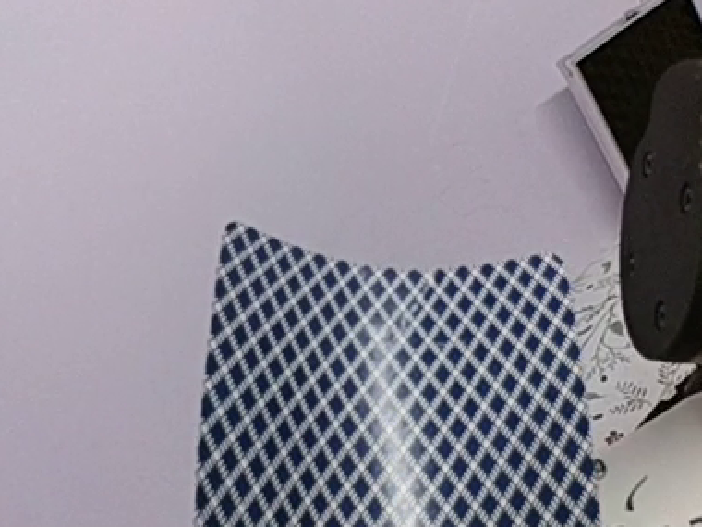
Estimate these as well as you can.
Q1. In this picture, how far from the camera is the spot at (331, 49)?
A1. 623 mm from the camera.

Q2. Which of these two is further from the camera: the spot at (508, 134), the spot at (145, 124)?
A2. The spot at (508, 134) is the farther one.

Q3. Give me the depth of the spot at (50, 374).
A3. Around 542 mm.

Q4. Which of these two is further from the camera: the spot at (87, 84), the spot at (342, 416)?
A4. Looks like the spot at (87, 84).

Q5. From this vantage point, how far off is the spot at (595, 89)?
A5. Its depth is about 611 mm.

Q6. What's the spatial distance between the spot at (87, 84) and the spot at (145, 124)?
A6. I'd say 70 mm.

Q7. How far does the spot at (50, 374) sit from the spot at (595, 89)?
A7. roughly 611 mm

